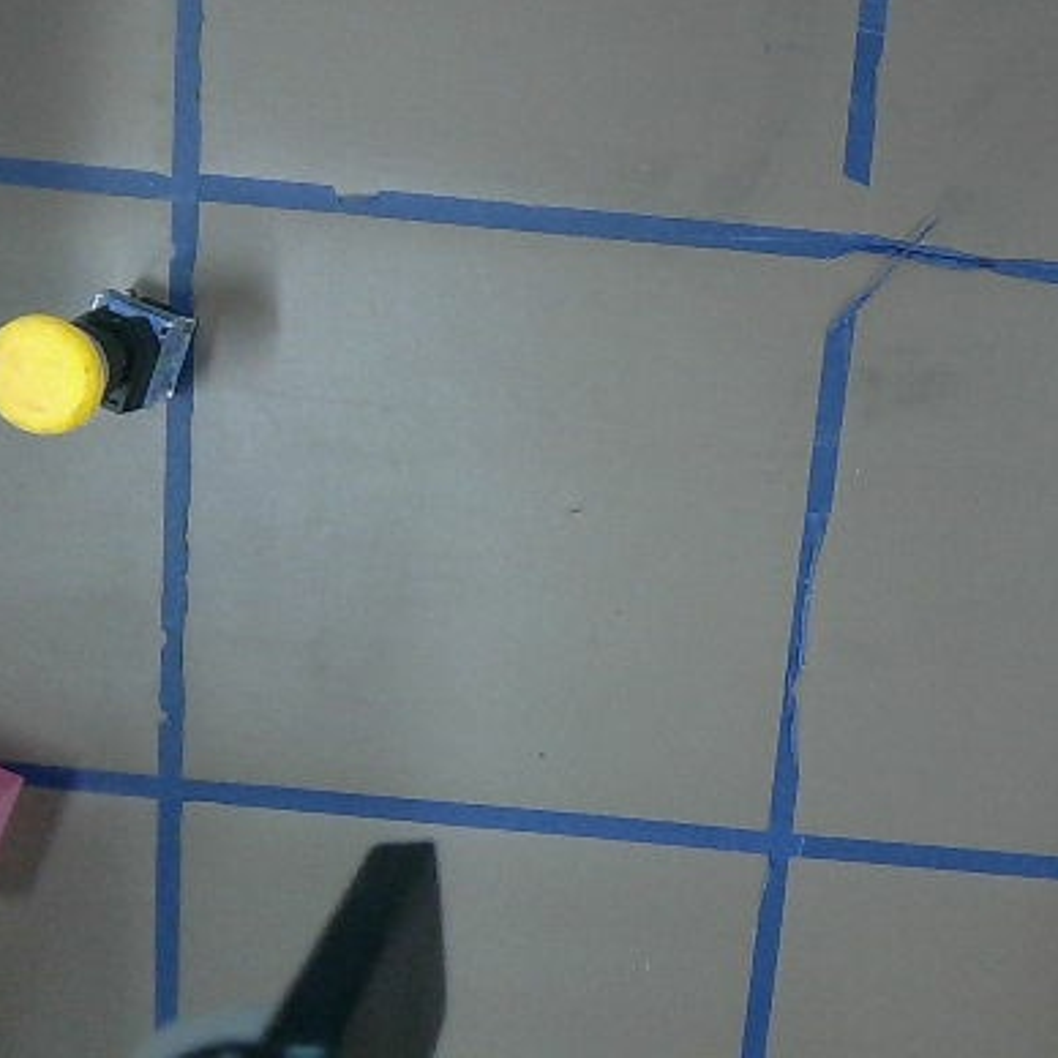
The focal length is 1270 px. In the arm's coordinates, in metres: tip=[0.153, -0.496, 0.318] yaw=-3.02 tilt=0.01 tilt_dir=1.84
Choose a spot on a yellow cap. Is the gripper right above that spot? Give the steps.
Yellow cap: at (47, 374)
Going straight down, the gripper lands at: (761, 468)
Error right in the picture ≈ -0.223 m
Error up in the picture ≈ 0.047 m
Picture right, in the arm's axes = (cos(yaw), sin(yaw)) = (cos(-3.02), sin(-3.02)) = (-0.993, -0.121)
Picture up, in the arm's axes = (-sin(yaw), cos(yaw)) = (0.121, -0.993)
Move = error right × picture right + error up × picture up = -0.223 × (-0.993, -0.121) + 0.047 × (0.121, -0.993) = (0.227, -0.020) m
New position = tip + move = (0.153, -0.496) + (0.227, -0.020) = (0.380, -0.516) m
Length of the move = √(0.227² + (-0.020)²) = 0.228 m
Lined up (within 0.02 m)? 0.228 ≥ 0.02, so no
